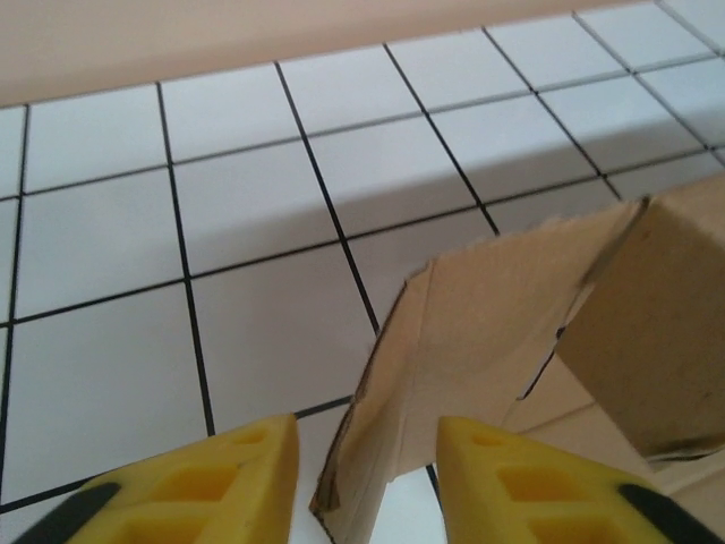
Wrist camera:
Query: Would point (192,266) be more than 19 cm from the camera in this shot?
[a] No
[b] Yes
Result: b
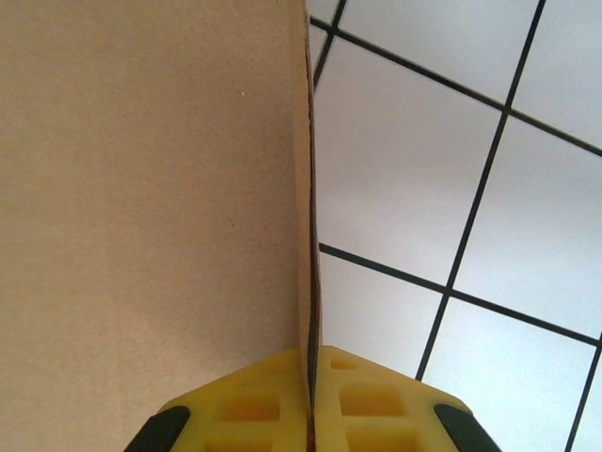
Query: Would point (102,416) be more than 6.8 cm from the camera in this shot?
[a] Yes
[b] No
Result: a
